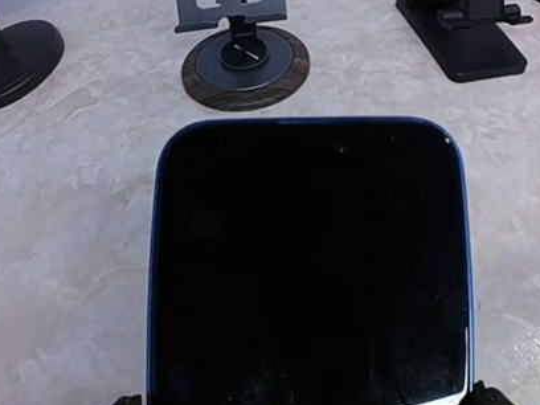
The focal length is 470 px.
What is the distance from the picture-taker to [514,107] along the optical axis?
291 mm

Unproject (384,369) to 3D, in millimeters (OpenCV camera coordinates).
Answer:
(23, 35, 90)

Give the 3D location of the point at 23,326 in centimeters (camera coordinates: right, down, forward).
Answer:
(-13.9, 6.9, 23.2)

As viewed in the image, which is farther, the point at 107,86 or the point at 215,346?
the point at 107,86

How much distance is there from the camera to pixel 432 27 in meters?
0.335

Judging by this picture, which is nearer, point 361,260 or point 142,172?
point 361,260

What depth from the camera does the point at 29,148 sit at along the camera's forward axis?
0.310 meters

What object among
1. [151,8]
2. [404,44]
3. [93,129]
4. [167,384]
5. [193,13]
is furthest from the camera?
[151,8]

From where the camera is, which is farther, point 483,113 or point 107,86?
point 107,86

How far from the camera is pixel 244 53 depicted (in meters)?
0.321

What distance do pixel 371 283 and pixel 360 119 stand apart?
36 millimetres

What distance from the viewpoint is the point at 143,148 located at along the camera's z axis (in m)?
0.297

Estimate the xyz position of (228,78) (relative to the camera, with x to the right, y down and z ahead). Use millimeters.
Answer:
(-29, -85, 314)

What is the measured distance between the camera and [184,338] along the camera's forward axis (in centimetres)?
9.6

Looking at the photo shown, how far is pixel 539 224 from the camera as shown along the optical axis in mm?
238

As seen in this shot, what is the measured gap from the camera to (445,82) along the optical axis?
1.015ft

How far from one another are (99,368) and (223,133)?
0.168m

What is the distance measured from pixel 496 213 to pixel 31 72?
361mm

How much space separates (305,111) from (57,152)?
0.174 meters

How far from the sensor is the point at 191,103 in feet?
1.040

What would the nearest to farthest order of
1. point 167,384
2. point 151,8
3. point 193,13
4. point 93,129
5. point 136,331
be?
point 167,384 → point 136,331 → point 193,13 → point 93,129 → point 151,8

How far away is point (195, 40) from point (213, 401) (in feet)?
1.063

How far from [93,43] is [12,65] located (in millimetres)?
75
